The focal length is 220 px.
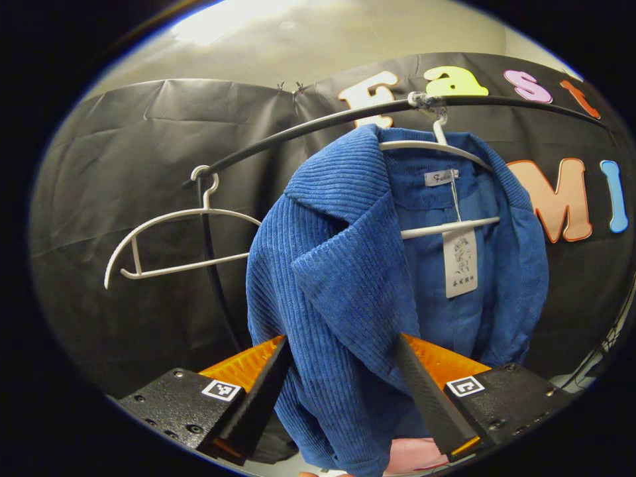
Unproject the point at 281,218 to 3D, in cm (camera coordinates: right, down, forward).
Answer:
(-2.2, -1.3, 12.2)

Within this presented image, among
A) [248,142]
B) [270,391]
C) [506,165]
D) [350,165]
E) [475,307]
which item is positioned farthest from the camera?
[248,142]

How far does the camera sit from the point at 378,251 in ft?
0.38

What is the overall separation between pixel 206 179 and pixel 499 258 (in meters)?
0.46

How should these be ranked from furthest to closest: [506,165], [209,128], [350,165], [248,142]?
[248,142] > [209,128] > [506,165] > [350,165]

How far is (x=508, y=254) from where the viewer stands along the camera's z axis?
0.16 metres

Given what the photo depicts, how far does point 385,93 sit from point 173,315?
1069 mm

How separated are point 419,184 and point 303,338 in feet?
0.57

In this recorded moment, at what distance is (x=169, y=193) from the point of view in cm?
46.3

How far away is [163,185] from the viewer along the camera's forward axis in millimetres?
451

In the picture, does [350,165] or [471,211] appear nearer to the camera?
[350,165]

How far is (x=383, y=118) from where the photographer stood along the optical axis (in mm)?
626

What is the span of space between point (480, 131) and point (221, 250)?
0.87 meters

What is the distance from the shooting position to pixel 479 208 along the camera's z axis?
184 mm

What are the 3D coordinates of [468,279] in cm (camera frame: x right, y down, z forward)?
(16.2, 5.0, 18.4)

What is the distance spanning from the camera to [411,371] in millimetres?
86

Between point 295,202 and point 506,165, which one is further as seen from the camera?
point 506,165

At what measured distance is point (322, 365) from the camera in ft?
0.33

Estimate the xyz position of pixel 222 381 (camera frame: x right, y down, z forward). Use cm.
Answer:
(-4.8, 7.5, 7.1)

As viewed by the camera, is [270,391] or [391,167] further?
[391,167]

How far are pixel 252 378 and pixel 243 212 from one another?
60.7 centimetres

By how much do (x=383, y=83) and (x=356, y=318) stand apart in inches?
36.17

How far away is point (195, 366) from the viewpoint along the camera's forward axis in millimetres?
416
